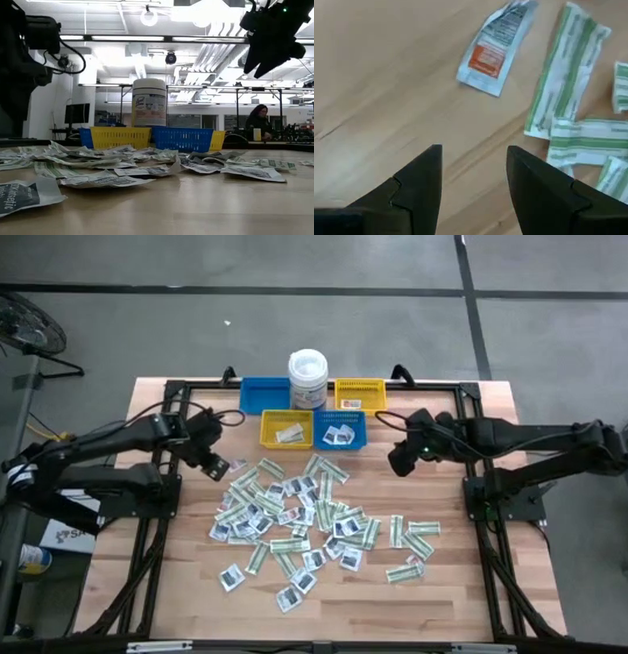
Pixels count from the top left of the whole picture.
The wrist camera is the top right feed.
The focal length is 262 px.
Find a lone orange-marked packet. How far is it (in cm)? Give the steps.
Pixel: (493, 46)
Endpoints: (476, 88), (514, 0)
Span in the image = √((514 − 476)² + (88 − 0)²) = 96 px
Actual span ≈ 5.9 cm
Distance from the camera = focal length × actual span ÷ span in the image = 262 × 5.9 ÷ 96 = 16.1 cm
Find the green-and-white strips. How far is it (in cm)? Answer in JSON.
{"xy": [564, 65], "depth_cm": 17.0}
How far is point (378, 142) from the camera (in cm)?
16.3
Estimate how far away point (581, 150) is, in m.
0.180
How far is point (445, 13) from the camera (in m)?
0.156
